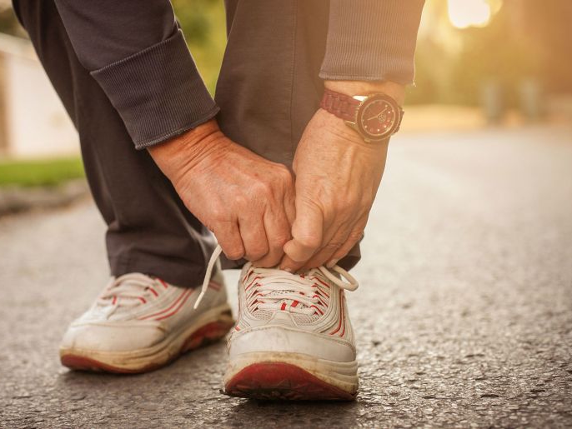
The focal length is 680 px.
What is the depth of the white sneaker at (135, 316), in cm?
125.1
